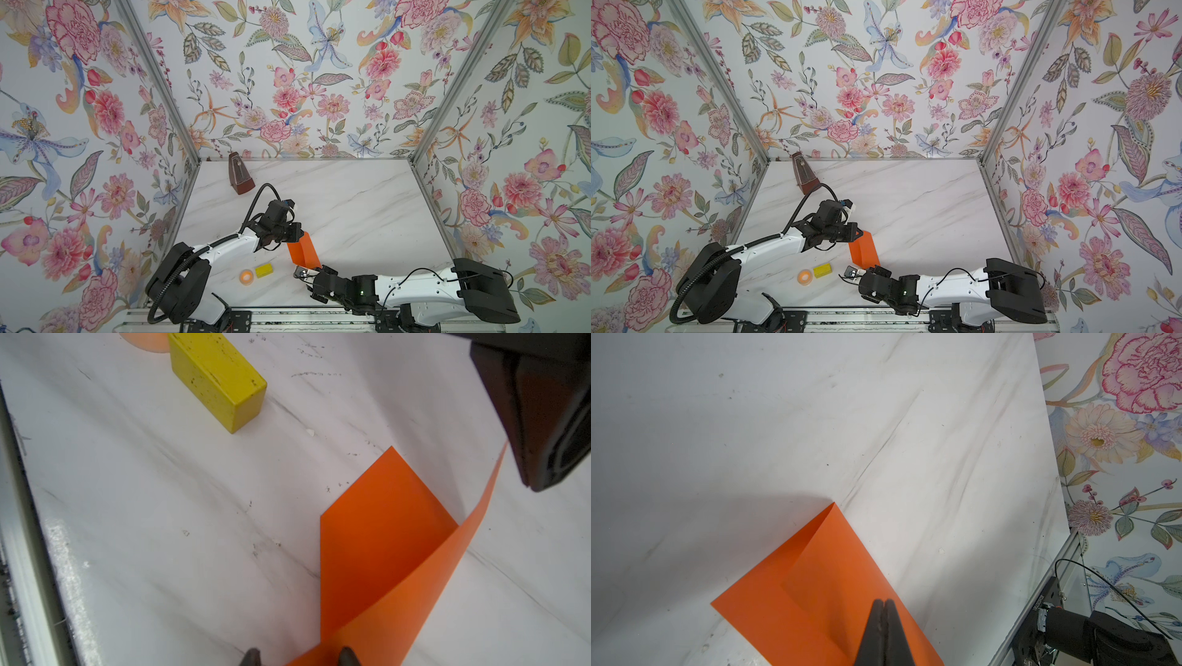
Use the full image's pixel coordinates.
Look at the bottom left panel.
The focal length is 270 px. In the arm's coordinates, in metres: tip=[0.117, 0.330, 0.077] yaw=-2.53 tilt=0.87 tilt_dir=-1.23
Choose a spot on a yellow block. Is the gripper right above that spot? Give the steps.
Yellow block: at (218, 372)
Going straight down, the gripper lands at: (293, 663)
Error right in the picture ≈ -0.037 m
Error up in the picture ≈ 0.144 m
Picture right, in the arm's axes = (cos(yaw), sin(yaw)) = (cos(-2.53), sin(-2.53)) = (-0.819, -0.574)
Picture up, in the arm's axes = (-sin(yaw), cos(yaw)) = (0.574, -0.819)
Move = error right × picture right + error up × picture up = -0.037 × (-0.819, -0.574) + 0.144 × (0.574, -0.819) = (0.113, -0.097) m
Target = tip + move = (0.117, 0.330) + (0.113, -0.097) = (0.230, 0.233) m
Distance to move = √(0.113² + (-0.097)²) = 0.149 m
Lined up (within 0.02 m)? 0.149 ≥ 0.02, so no
